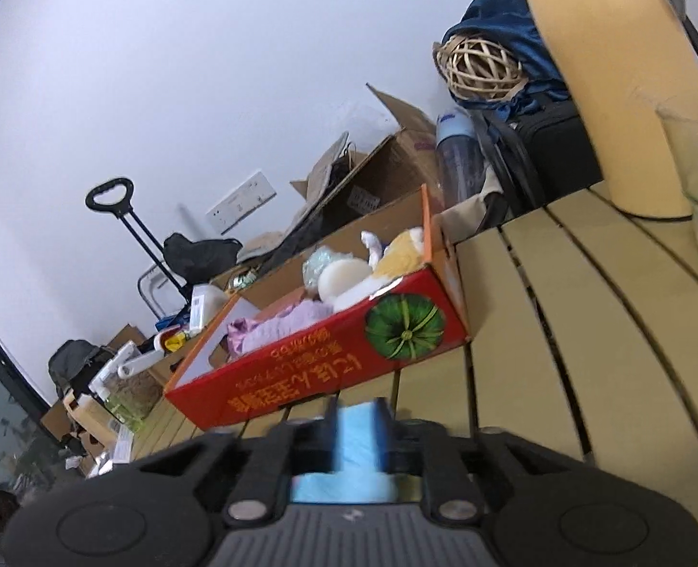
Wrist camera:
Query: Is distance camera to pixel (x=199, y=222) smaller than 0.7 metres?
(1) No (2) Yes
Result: (1) No
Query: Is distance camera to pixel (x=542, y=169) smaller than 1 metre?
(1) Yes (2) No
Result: (1) Yes
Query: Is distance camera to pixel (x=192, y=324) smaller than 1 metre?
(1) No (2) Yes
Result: (2) Yes
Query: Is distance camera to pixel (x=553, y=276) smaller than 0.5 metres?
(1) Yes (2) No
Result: (1) Yes
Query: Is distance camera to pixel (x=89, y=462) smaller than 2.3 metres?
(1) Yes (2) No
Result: (1) Yes
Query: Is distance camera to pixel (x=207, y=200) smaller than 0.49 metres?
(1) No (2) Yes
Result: (1) No
